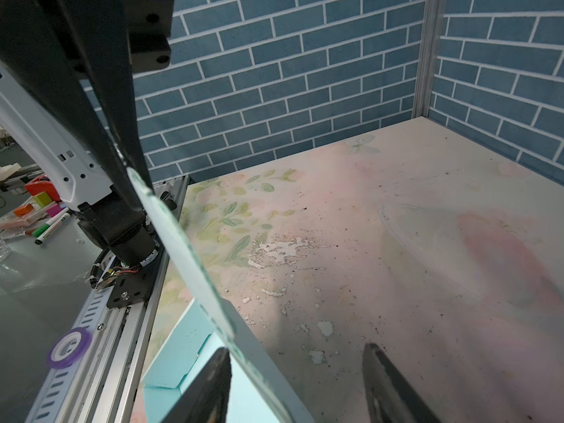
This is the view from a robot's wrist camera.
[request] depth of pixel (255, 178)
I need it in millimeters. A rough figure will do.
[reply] Depth: 631 millimeters.
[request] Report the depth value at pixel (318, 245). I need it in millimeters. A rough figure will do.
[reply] Roughly 412 millimeters from the viewpoint.
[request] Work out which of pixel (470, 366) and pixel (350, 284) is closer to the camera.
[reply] Pixel (470, 366) is closer.
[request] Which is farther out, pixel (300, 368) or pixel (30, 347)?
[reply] Pixel (30, 347), it's more distant.
